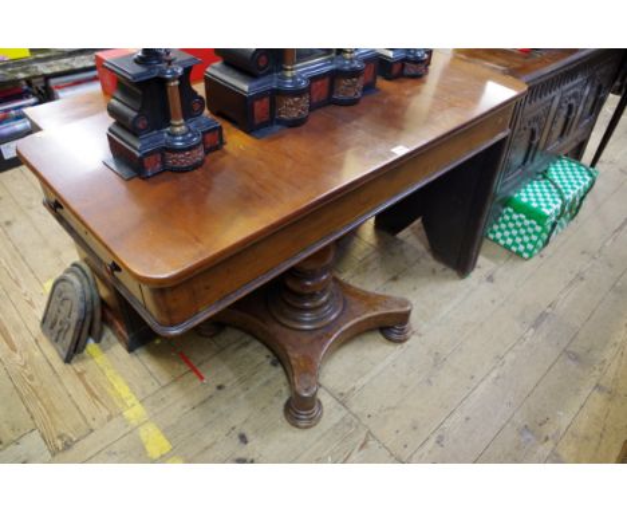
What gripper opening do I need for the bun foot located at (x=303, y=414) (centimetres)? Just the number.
8.5
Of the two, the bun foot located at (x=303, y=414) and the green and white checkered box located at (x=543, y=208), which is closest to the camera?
bun foot
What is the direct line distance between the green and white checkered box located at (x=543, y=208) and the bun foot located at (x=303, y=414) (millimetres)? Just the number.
1113
